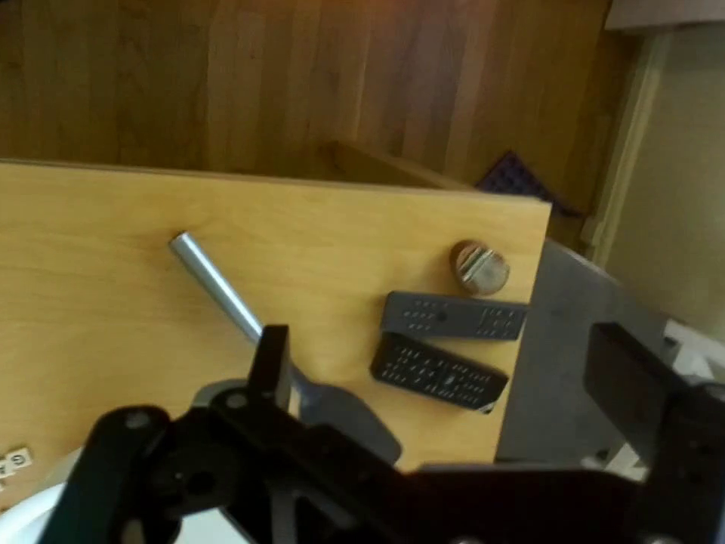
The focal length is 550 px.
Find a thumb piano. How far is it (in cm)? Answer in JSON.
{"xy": [480, 267], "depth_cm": 55.1}
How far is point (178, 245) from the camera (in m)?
0.488
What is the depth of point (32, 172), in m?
0.470
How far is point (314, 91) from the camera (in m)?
1.263
